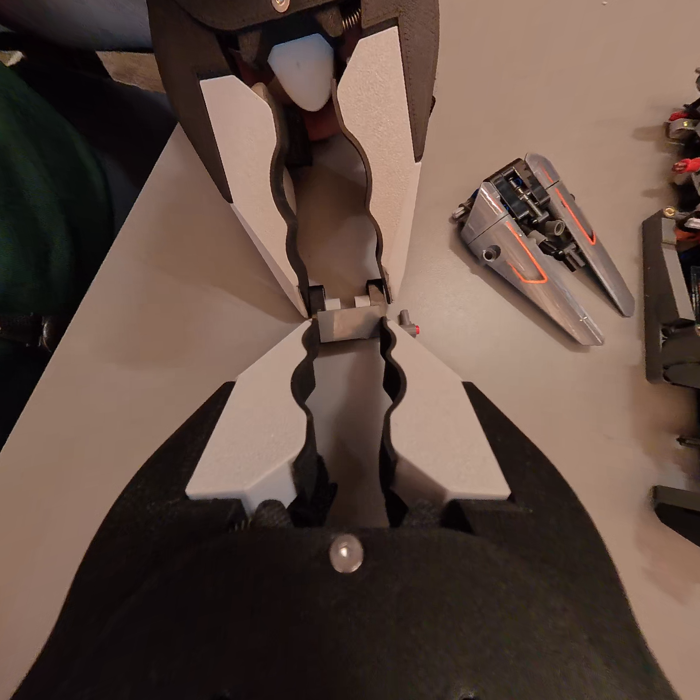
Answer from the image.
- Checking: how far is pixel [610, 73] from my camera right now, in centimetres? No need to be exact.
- It's about 21 centimetres away.
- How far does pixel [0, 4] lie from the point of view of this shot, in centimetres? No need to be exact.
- Roughly 21 centimetres from the viewpoint.
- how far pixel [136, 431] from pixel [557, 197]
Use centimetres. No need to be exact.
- It comes to 26 centimetres.
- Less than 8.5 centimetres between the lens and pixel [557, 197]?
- No.
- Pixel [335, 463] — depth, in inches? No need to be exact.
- That's 6 inches.
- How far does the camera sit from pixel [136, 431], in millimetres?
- 153 millimetres.
